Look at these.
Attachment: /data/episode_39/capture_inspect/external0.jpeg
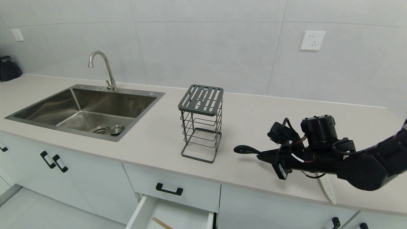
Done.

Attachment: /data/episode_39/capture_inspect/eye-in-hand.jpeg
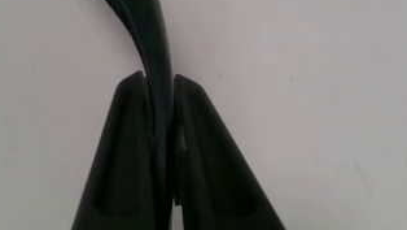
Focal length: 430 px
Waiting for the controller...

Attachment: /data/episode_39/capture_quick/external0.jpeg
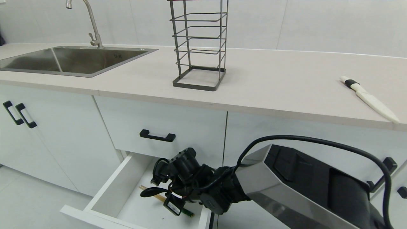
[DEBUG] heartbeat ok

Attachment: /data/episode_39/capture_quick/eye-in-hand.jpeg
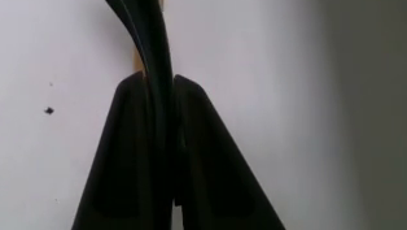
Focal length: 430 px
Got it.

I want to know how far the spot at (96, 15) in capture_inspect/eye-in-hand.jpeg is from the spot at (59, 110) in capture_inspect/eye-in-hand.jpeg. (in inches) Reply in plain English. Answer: A string stretched from the spot at (96, 15) in capture_inspect/eye-in-hand.jpeg to the spot at (59, 110) in capture_inspect/eye-in-hand.jpeg would measure 1.7 inches.
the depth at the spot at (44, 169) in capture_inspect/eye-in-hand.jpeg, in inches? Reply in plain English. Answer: The spot at (44, 169) in capture_inspect/eye-in-hand.jpeg has a depth from the camera of 6.0 inches.
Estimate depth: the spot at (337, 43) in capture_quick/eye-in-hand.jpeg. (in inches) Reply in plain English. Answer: Along the camera's viewing axis, the spot at (337, 43) in capture_quick/eye-in-hand.jpeg is 9.4 inches out.
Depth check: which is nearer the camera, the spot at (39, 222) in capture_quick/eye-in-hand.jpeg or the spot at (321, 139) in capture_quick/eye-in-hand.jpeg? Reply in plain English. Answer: Between the spot at (321, 139) in capture_quick/eye-in-hand.jpeg and the spot at (39, 222) in capture_quick/eye-in-hand.jpeg, the nearer to the camera turns out to be the spot at (39, 222) in capture_quick/eye-in-hand.jpeg.
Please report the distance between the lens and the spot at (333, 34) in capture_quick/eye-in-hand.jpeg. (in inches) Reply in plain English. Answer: The distance between the lens and the spot at (333, 34) in capture_quick/eye-in-hand.jpeg is 9.4 inches.
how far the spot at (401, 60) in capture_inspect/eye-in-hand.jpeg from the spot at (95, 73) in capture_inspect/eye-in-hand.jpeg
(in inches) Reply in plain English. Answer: In the real scene, the spot at (401, 60) in capture_inspect/eye-in-hand.jpeg and the spot at (95, 73) in capture_inspect/eye-in-hand.jpeg are separated by 5.5 inches, point to point.
